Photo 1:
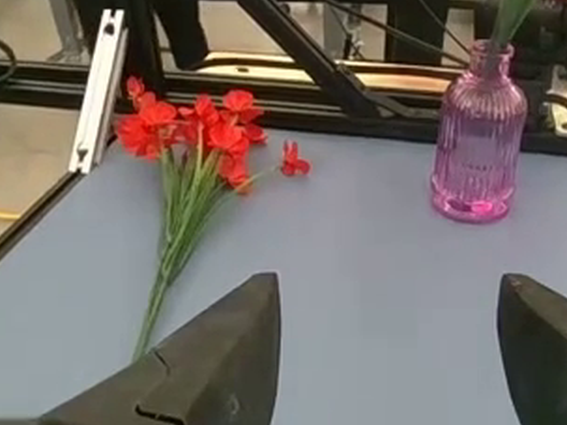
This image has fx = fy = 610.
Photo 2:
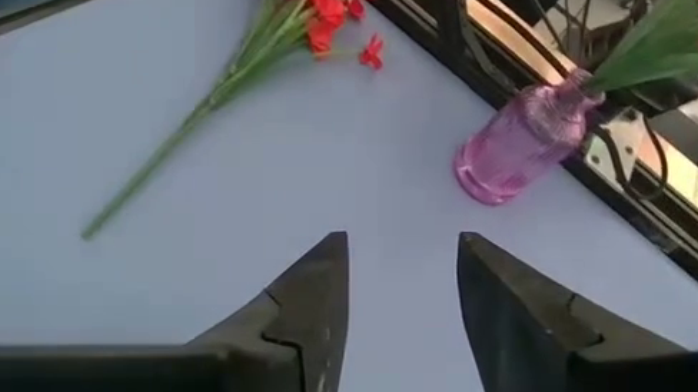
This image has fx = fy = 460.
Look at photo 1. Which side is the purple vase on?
Right
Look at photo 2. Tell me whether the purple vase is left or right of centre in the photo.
Right
